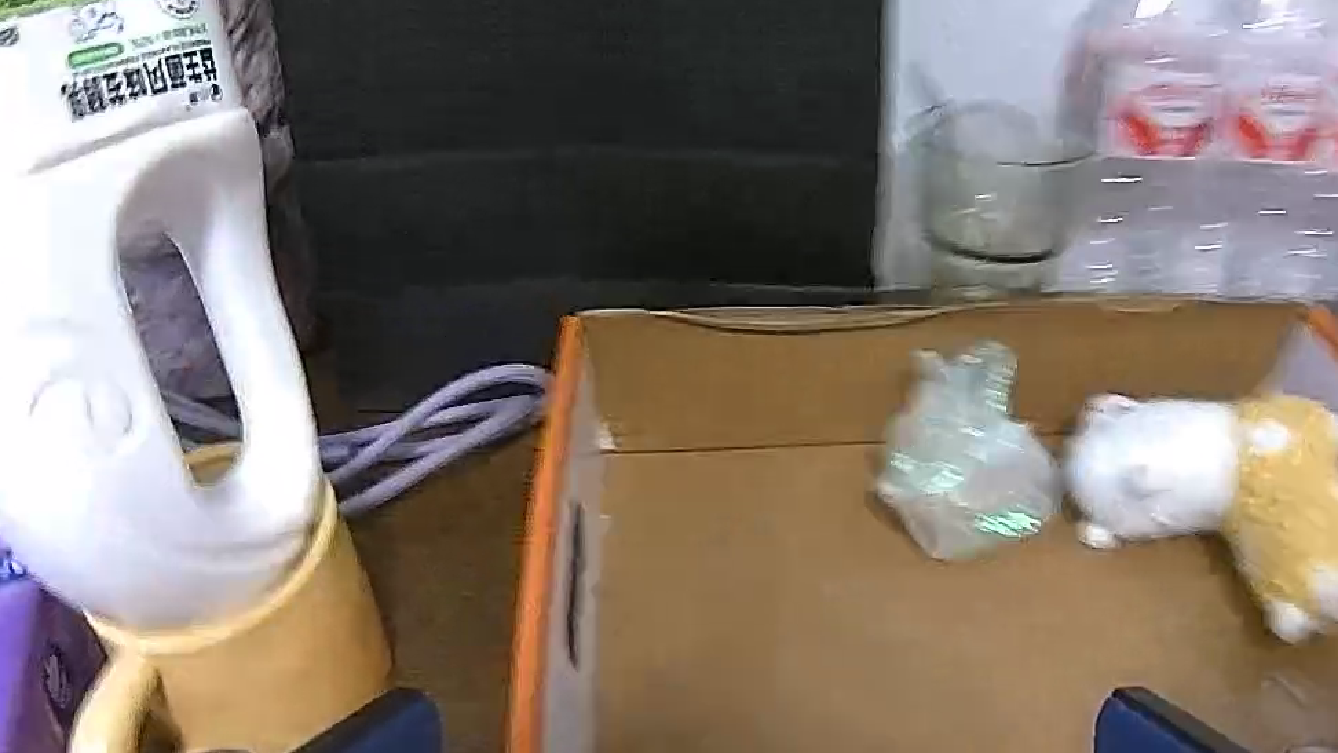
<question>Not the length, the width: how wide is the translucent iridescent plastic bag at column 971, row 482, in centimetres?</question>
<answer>6.0 centimetres</answer>
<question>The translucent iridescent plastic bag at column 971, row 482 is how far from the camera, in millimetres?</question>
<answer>380 millimetres</answer>
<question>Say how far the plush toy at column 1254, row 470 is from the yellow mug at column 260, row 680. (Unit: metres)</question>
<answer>0.359 metres</answer>
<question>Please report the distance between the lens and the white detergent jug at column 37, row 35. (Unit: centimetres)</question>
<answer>19.4 centimetres</answer>
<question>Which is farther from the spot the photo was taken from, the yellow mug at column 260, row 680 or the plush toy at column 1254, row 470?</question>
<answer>The plush toy</answer>
